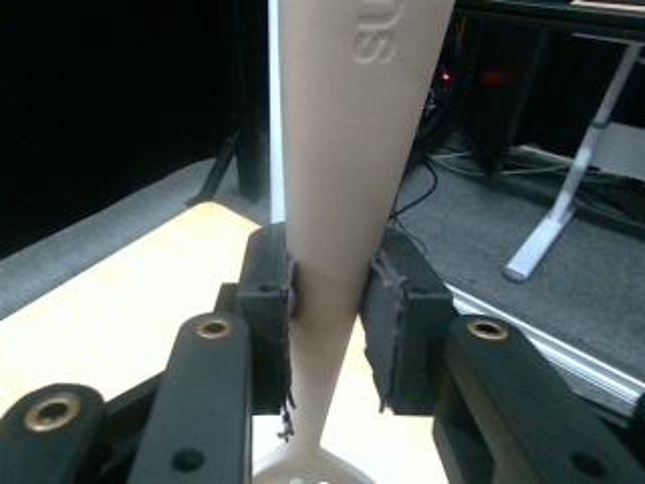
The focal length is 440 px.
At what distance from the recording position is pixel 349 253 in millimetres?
86

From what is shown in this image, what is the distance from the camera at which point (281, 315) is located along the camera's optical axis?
7.7cm

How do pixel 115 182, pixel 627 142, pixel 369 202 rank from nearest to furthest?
pixel 369 202
pixel 627 142
pixel 115 182

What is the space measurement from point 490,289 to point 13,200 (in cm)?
145.1

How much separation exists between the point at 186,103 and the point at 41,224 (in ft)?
2.148

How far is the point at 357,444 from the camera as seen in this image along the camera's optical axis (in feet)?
1.245

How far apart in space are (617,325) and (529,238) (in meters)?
0.354

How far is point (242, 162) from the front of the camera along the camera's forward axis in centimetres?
157.4

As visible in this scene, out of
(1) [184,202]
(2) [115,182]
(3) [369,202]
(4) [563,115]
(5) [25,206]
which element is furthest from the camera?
(4) [563,115]

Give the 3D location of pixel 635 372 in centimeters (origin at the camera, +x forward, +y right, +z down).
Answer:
(113.0, 75.4, 31.5)

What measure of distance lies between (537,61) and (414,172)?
598 mm

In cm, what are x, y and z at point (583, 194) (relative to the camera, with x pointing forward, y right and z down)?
(174.7, 97.9, -17.9)

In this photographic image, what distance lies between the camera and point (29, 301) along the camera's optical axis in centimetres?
121.6

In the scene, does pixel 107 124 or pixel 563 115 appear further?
pixel 563 115

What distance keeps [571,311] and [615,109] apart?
59.9 centimetres

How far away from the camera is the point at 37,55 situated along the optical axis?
3.654 feet

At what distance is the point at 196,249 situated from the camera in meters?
0.577

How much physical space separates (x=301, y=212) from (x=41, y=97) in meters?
1.404

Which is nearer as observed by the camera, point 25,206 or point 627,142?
point 25,206

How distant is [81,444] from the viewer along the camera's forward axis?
5.0cm

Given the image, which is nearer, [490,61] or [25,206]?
[25,206]

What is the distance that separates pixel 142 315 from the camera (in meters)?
0.481

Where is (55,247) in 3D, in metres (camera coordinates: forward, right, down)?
(1.403, -0.909, 0.017)
